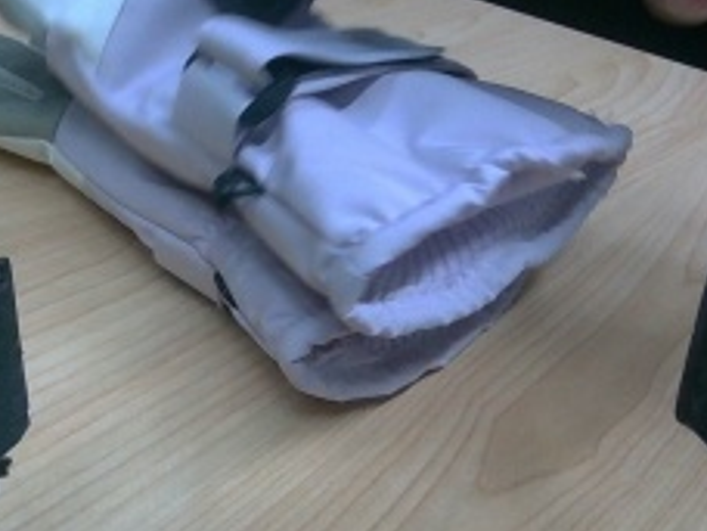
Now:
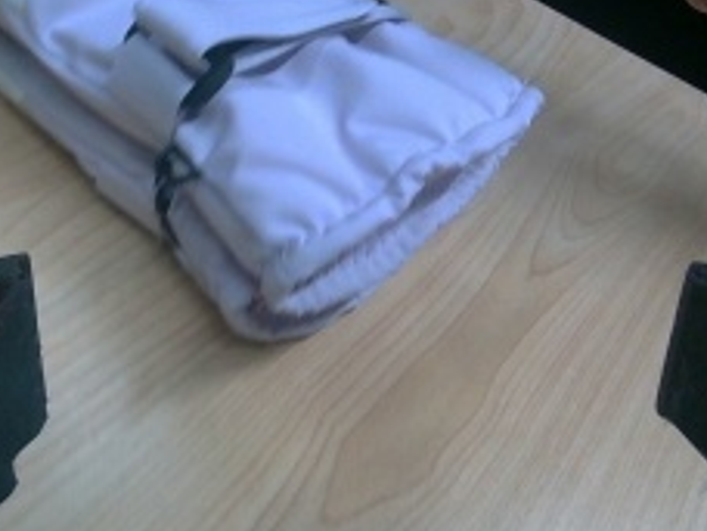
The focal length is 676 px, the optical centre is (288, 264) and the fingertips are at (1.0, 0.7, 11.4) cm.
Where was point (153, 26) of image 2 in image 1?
[214, 48]
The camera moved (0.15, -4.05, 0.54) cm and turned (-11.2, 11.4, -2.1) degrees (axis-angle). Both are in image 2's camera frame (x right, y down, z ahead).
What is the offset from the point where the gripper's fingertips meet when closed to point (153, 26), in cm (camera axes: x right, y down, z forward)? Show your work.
Same point in image 1: (214, 48)
Lens distortion: small
Corrected for the turn = (214, 48) rotated by (11.2, -11.4, 2.1) degrees = (71, -129)
Disparity in y = -129 - 26 = -155 px
Pixels from centre = -129 - 264 = -393 px
Depth = (focal length · move down - pixels from centre · move ahead) / disparity = (676 · (-4.05) - (-393) · 0.54) / (-155) = (-2737.8 - (-212.22)) / (-155) = -2525.58 / (-155) = 16.3 cm
Right of the camera = (x - centre x) · depth / focal length = (153 - 288) · 16.3 / 676 = -3.3 cm
Down from the camera = (y - centre y) · depth / focal length = (26 - 264) · 16.3 / 676 = -5.7 cm
Offset = (right, down, depth) - fingertips = (-3.3, -5.7, 16.3) - (1.0, 0.7, 11.4) = (-4.3, -6.4, 4.9) cm
Would the fingertips close on that exact spot? no
